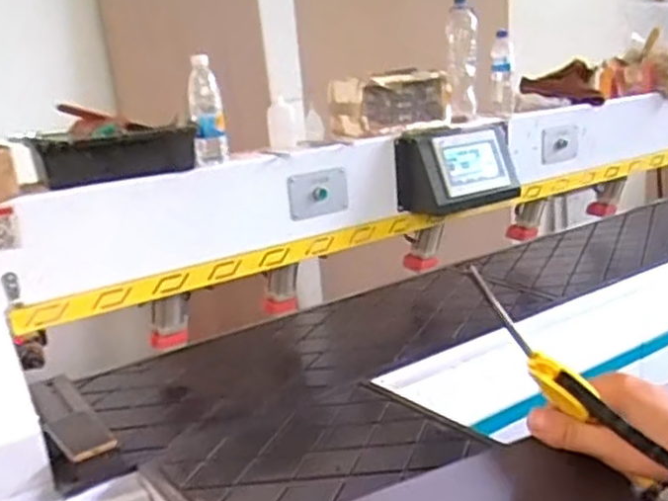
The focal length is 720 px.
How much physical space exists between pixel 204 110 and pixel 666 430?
1.124 metres

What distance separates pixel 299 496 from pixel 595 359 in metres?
1.045

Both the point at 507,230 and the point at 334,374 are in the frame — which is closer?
the point at 334,374

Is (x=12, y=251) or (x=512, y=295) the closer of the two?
(x=12, y=251)

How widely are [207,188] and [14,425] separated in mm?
558

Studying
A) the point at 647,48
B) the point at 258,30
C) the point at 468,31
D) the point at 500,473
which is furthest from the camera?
the point at 258,30

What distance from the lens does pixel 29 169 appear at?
135.3 centimetres

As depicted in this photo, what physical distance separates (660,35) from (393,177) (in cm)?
113.1

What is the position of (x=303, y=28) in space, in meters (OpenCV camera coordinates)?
(-0.106, -0.797, 2.634)

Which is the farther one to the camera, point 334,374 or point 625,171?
point 625,171

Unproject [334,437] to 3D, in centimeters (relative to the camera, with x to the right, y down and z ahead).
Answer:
(0.1, 33.8, 129.3)

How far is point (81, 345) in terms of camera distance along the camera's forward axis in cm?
229.1

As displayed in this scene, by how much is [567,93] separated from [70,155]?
1.372 m

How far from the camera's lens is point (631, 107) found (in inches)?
85.60

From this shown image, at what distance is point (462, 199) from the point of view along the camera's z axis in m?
1.709

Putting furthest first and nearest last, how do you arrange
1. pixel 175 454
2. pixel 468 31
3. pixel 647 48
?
1. pixel 647 48
2. pixel 468 31
3. pixel 175 454

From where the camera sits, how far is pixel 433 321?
1.798 metres

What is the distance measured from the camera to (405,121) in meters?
1.724

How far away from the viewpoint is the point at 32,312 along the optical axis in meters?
1.335

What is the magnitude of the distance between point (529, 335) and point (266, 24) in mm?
1433

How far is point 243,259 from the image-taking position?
5.078 feet

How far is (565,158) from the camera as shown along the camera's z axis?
2.061 metres

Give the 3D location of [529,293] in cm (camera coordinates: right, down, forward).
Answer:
(51.3, 11.4, 186.8)
